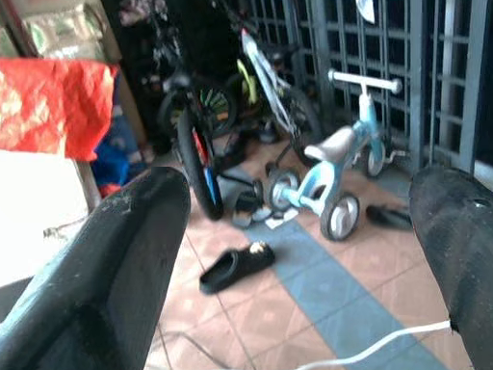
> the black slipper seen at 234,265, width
0.10 m
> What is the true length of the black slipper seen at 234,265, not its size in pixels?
0.24 m
